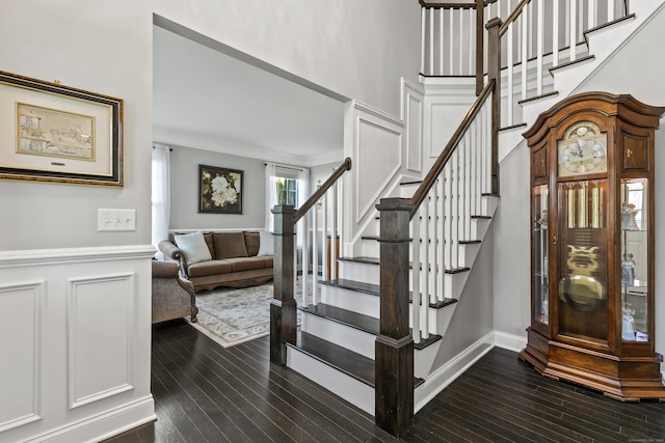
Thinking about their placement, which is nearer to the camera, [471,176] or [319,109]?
[471,176]

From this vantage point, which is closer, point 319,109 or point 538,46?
point 538,46

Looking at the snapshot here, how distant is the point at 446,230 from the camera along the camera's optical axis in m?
2.37

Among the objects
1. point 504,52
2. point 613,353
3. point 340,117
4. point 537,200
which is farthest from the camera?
point 340,117

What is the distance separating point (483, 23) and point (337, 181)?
7.80 feet

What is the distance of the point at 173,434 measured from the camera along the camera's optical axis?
1653 mm

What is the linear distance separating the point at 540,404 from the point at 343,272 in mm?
1616

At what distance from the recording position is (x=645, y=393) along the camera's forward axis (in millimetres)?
1890

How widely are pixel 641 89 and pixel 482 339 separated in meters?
2.10

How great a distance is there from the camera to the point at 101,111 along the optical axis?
160 centimetres

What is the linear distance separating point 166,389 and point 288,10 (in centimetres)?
282

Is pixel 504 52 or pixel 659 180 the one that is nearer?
pixel 659 180

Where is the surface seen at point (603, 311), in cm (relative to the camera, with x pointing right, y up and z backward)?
(175, -58, -205)

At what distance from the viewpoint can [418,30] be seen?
365 centimetres

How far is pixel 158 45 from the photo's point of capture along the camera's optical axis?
9.01 ft

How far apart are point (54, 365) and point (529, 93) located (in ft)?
13.5

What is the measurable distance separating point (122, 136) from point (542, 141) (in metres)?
2.70

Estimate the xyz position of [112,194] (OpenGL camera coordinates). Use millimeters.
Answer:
(-1141, 140, -1650)

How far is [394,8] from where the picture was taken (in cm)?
334

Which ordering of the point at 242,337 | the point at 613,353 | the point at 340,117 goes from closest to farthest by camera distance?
1. the point at 613,353
2. the point at 242,337
3. the point at 340,117

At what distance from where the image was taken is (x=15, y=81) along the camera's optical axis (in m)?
1.39

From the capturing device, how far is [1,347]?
4.57ft

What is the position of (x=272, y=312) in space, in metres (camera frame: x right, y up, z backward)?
(-0.45, -0.69, -2.39)
